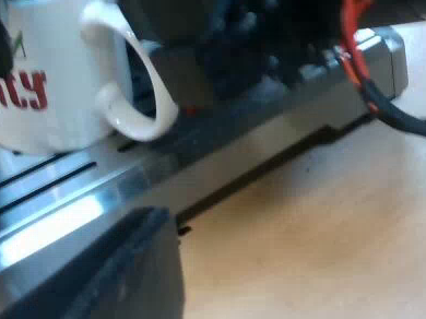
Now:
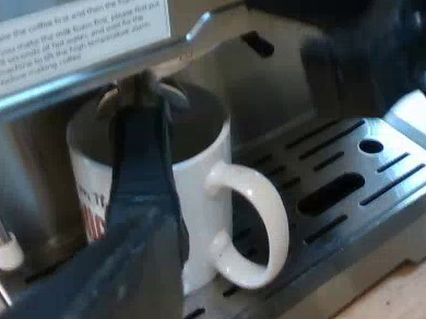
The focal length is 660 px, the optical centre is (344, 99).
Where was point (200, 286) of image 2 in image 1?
[93, 141]
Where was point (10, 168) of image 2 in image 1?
out of view
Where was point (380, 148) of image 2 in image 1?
hidden
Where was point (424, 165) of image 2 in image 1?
hidden
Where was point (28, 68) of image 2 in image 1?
out of view
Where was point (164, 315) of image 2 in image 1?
on the gripper
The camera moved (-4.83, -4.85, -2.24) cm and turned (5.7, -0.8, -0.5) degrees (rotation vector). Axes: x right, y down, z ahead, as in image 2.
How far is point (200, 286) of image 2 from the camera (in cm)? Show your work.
In image 1: (93, 141)
Lens distortion: small
Corrected for the turn = (93, 141) rotated by (-5.7, 0.8, 0.5) degrees = (100, 205)
Shift in x = 100 - 200 = -100 px
Pixels from centre = 100 - 344 = -244 px
Depth = (focal length × move right - pixels from centre × move ahead) / shift = (660 × (-4.83) - (-244) × (-2.24)) / (-100) = (-3187.8 - 546.56) / (-100) = -3734.36 / (-100) = 37.3 cm
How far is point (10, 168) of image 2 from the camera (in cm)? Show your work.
In image 1: out of view, so can't triangulate
Depth ≈ 34.7 cm
